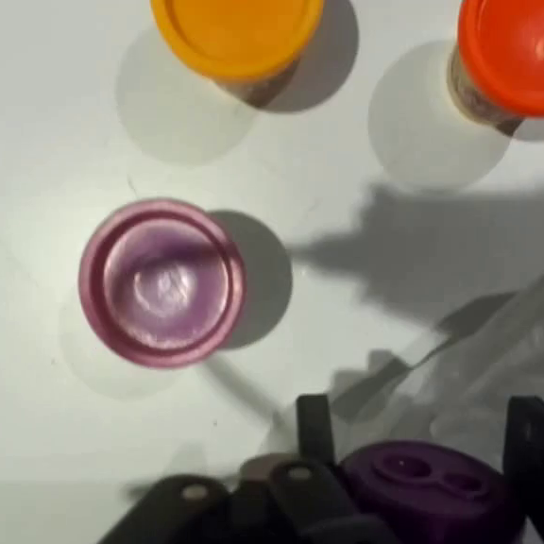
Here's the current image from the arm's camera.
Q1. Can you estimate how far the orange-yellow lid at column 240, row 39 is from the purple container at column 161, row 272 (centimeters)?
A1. 7.3 cm.

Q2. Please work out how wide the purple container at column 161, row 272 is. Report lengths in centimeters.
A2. 5.0 cm.

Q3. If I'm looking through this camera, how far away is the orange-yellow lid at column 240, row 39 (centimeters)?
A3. 20.5 cm.

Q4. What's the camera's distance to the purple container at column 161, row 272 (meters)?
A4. 0.213 m.

